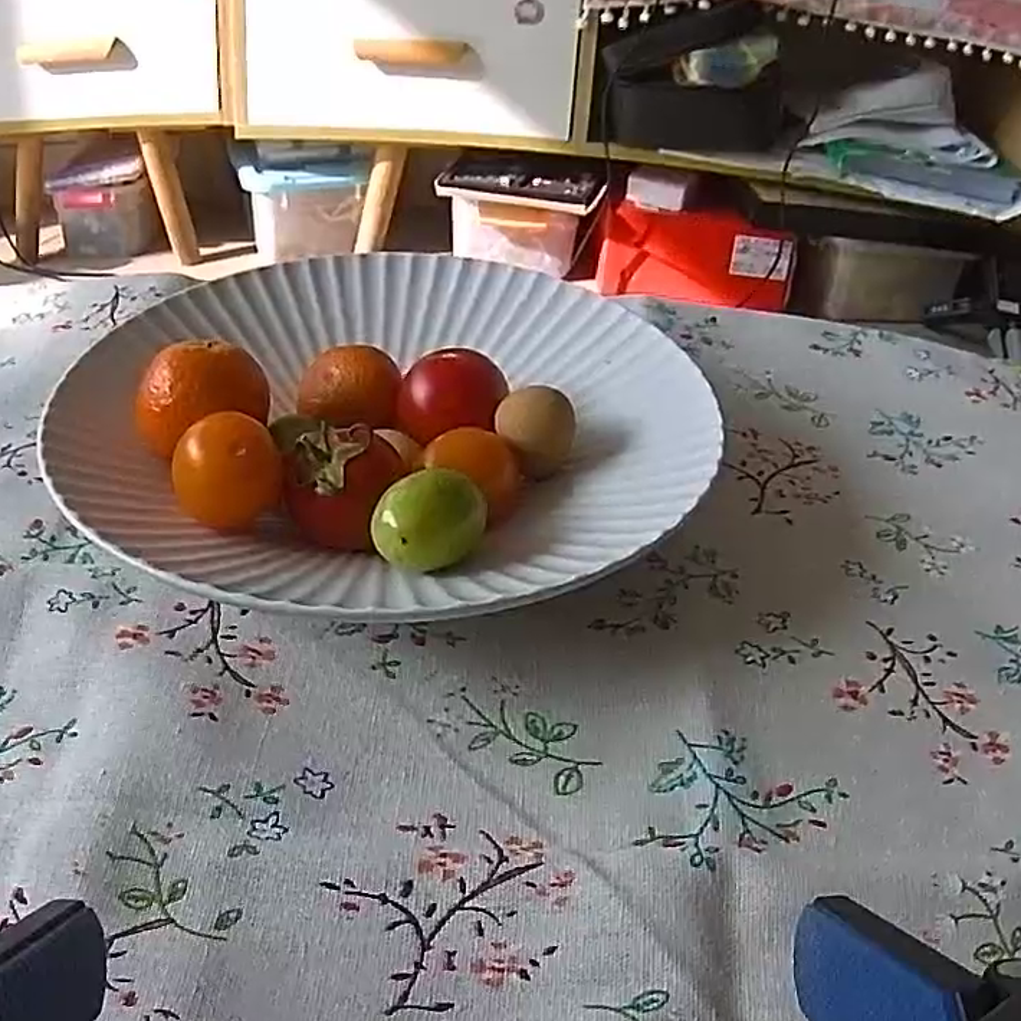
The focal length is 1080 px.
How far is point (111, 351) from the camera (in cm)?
34.6
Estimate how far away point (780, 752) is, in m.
0.267
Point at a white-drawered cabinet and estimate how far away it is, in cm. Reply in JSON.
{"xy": [240, 42], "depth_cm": 101.2}
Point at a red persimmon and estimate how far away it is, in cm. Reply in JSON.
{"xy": [342, 489], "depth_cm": 28.8}
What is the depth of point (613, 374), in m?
0.356
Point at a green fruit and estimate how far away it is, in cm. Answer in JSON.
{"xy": [426, 519], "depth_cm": 27.9}
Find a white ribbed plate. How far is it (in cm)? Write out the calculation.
Location: (644, 384)
Endpoints: (38, 430), (722, 449)
Size in the image = √((722 − 38)² + (449 − 430)²) = 684 px
Actual size ≈ 20.7 cm
Depth = focal length × actual size ÷ size in the image = 1080 × 20.7 ÷ 684 = 32.7 cm
